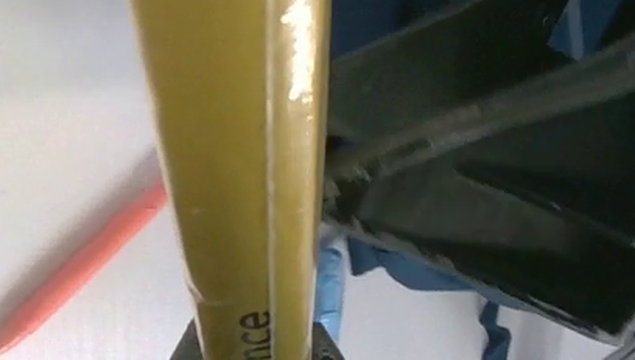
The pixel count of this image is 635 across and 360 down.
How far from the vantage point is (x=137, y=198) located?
11.37 inches

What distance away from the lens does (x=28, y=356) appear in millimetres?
263

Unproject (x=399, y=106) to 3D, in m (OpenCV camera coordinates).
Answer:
(0.026, -0.023, 0.226)

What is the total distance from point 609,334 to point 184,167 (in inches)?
5.20

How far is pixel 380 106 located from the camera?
0.225 meters

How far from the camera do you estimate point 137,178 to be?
0.946ft

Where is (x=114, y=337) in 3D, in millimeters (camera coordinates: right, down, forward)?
(-92, 71, 292)

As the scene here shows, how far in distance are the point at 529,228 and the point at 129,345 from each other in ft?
0.678

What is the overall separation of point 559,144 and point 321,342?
7.1 cm

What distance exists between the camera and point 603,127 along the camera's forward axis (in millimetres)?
152

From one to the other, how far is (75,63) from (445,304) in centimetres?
33.4

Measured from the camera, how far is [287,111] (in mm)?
62

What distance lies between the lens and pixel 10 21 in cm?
23.9

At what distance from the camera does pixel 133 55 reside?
0.910 feet

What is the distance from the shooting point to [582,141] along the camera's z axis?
6.01 inches

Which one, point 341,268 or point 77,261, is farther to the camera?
point 341,268

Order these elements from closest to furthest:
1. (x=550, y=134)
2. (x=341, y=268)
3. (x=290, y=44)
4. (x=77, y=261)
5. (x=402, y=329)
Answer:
1. (x=290, y=44)
2. (x=550, y=134)
3. (x=77, y=261)
4. (x=341, y=268)
5. (x=402, y=329)

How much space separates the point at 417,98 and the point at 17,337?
17.8 centimetres

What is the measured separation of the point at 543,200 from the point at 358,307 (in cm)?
27.7

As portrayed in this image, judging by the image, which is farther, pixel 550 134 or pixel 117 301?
pixel 117 301

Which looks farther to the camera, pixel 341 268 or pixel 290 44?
pixel 341 268

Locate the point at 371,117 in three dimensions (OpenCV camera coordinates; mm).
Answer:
(17, -20, 226)

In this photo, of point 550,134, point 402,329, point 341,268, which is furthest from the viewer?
point 402,329
